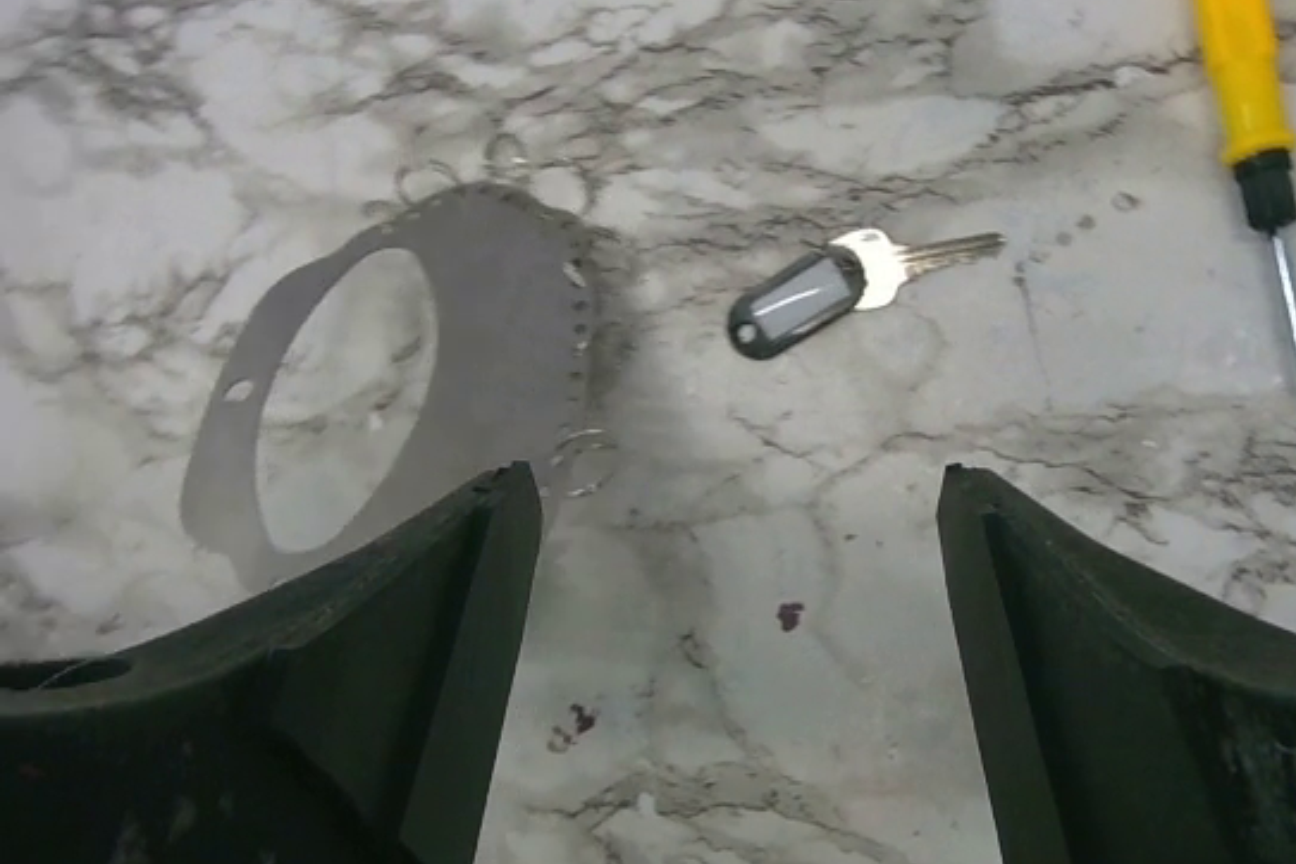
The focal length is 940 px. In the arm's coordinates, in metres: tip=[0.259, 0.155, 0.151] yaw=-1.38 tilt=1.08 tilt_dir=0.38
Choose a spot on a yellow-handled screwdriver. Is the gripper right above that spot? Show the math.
Yellow-handled screwdriver: pixel (1235, 17)
Going straight down, the gripper lands at: (908, 513)
Offset right in the image ≈ 0.098 m
Offset up in the image ≈ 0.126 m
Image right, in the arm's axes = (cos(yaw), sin(yaw)) = (cos(-1.38), sin(-1.38)) = (0.190, -0.982)
Image up, in the arm's axes = (-sin(yaw), cos(yaw)) = (0.982, 0.190)
Move = offset right * image right + offset up * image up = 0.098 * (0.190, -0.982) + 0.126 * (0.982, 0.190) = (0.142, -0.072) m
Goal = tip + move = (0.259, 0.155) + (0.142, -0.072) = (0.401, 0.083) m
Length of the move = sqrt(0.142^2 + (-0.072)^2) = 0.159 m
Lined up (within 0.02 m)? 0.159 >= 0.02, so no
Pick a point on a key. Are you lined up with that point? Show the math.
Key: pixel (824, 292)
Going straight down, the gripper lands at: (908, 513)
Offset right in the image ≈ -0.022 m
Offset up in the image ≈ 0.067 m
Image right, in the arm's axes = (cos(yaw), sin(yaw)) = (cos(-1.38), sin(-1.38)) = (0.190, -0.982)
Image up, in the arm's axes = (-sin(yaw), cos(yaw)) = (0.982, 0.190)
Move = offset right * image right + offset up * image up = -0.022 * (0.190, -0.982) + 0.067 * (0.982, 0.190) = (0.062, 0.034) m
Goal = tip + move = (0.259, 0.155) + (0.062, 0.034) = (0.321, 0.189) m
Length of the move = sqrt(0.062^2 + 0.034^2) = 0.071 m
Lined up (within 0.02 m)? 0.071 >= 0.02, so no
